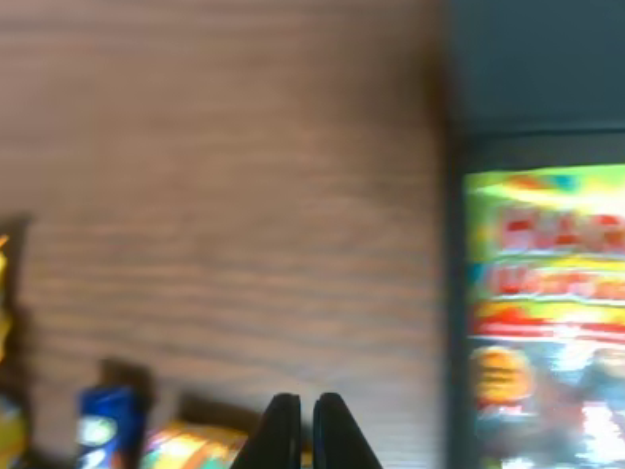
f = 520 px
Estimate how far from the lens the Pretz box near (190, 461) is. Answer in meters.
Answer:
0.239 m
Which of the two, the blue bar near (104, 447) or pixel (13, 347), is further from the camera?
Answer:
pixel (13, 347)
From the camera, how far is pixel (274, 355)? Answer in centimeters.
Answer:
26.3 cm
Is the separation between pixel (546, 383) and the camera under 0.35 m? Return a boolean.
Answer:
true
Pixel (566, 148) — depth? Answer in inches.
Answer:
7.4 in
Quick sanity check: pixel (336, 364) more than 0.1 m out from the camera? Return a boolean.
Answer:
true
